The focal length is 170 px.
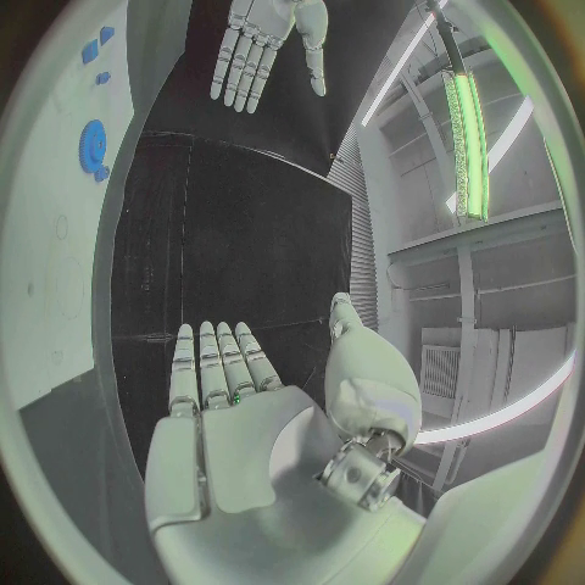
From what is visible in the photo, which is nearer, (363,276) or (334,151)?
(334,151)

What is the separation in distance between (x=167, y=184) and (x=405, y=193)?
2.627 metres

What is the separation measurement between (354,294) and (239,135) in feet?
3.902

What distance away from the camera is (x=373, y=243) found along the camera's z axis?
1.468 m

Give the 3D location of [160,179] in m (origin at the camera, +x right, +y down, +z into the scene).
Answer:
(-0.587, -0.417, 0.565)

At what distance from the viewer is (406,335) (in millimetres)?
1666

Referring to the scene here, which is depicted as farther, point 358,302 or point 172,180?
point 358,302

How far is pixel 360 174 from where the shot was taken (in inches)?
57.87

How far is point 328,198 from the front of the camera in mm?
1011

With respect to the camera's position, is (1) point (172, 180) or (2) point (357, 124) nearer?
(1) point (172, 180)

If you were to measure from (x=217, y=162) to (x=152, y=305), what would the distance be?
610 mm

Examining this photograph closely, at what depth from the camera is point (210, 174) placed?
0.670m

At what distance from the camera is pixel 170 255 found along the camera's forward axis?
24.78 inches

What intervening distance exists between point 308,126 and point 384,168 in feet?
5.420

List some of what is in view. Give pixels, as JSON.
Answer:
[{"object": "gear", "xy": [94, 145]}]

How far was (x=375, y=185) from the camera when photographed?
1.606 metres

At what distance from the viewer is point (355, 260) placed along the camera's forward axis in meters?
1.293

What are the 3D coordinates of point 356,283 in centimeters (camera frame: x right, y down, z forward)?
(57.6, -5.7, 129.9)
